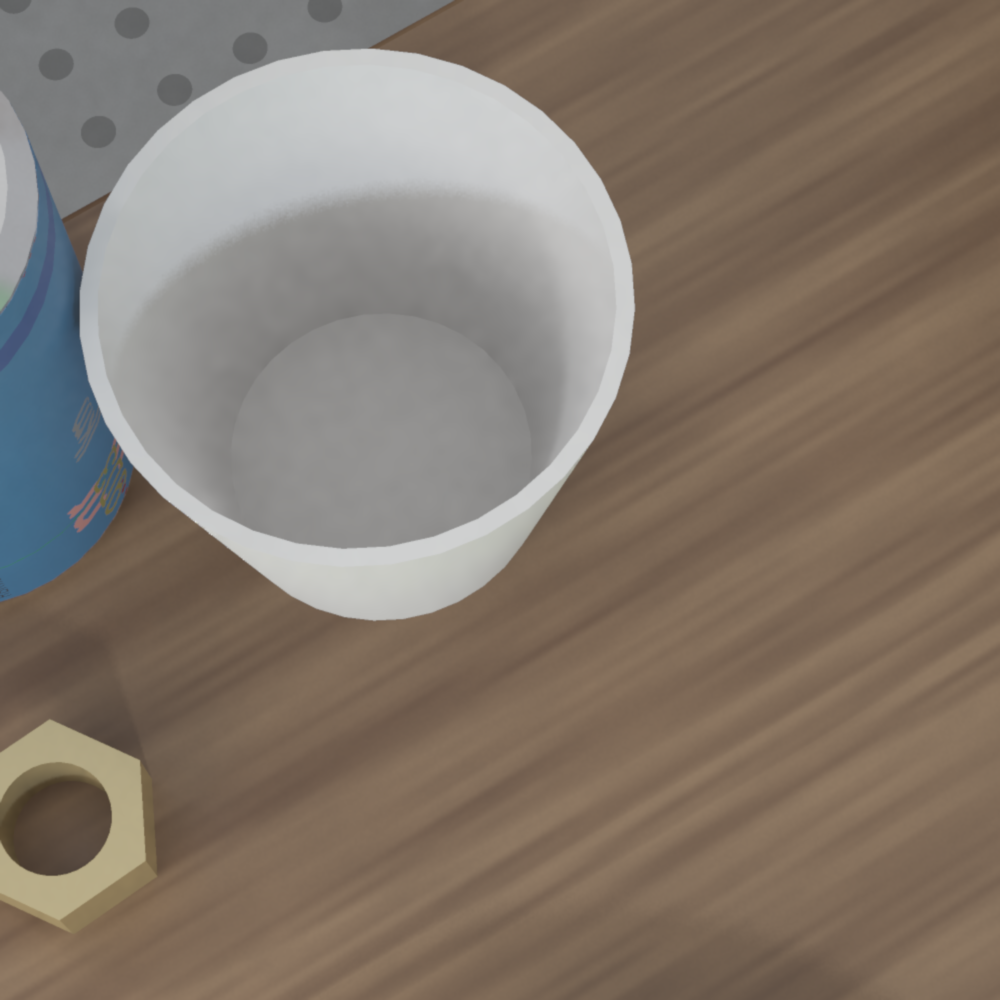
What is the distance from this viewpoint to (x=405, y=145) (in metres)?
0.490

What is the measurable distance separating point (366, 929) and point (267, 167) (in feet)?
0.462

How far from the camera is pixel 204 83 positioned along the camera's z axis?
4.173 ft

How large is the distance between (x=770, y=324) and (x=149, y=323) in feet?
0.428

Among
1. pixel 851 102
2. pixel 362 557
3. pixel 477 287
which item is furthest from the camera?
pixel 851 102

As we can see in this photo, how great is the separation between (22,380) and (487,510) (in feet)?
0.378

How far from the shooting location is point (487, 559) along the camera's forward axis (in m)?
0.485

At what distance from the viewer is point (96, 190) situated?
1.256m

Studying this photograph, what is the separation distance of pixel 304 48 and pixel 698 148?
0.744 m

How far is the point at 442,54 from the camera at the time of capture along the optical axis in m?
0.564

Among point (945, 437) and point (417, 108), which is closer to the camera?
point (417, 108)

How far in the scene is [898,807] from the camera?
51.6cm

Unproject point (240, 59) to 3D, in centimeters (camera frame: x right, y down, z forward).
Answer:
(-12.0, -20.4, 127.6)

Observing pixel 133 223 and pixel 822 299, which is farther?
pixel 822 299

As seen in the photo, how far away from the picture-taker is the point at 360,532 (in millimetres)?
529

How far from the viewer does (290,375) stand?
53.9 centimetres

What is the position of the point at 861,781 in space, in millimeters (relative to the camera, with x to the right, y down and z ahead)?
(68, 53, 518)
